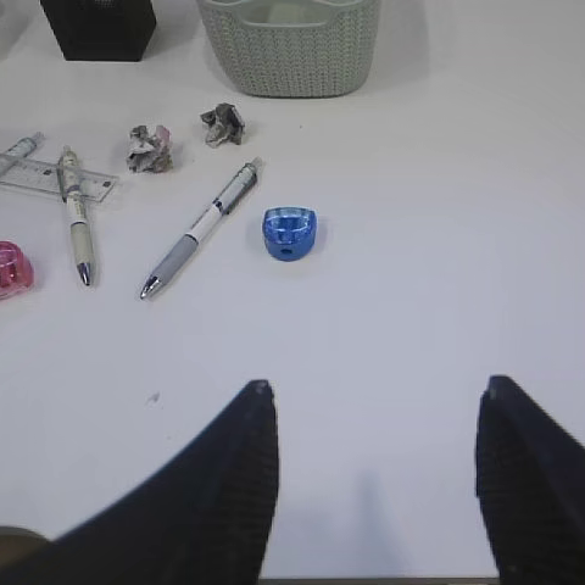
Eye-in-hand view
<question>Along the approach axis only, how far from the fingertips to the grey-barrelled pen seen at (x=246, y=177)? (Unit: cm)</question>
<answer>roughly 35.6 cm</answer>
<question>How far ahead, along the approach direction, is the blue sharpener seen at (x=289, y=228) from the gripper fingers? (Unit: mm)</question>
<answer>roughly 300 mm</answer>
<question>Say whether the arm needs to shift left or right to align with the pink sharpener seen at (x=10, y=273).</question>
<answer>left</answer>
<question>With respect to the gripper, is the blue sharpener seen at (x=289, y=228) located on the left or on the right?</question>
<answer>left</answer>
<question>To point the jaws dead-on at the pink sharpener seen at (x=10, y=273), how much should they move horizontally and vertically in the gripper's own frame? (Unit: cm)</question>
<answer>23.5 cm left, 9.4 cm down</answer>
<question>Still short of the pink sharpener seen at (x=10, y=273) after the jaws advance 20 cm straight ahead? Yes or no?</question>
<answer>yes</answer>
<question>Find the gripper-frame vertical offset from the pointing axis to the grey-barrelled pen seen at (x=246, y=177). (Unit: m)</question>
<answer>0.054 m down</answer>
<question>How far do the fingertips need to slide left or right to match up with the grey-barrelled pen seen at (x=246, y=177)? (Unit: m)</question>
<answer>0.092 m left</answer>
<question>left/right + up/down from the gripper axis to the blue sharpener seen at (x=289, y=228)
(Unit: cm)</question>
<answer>5.5 cm left, 7.6 cm down</answer>
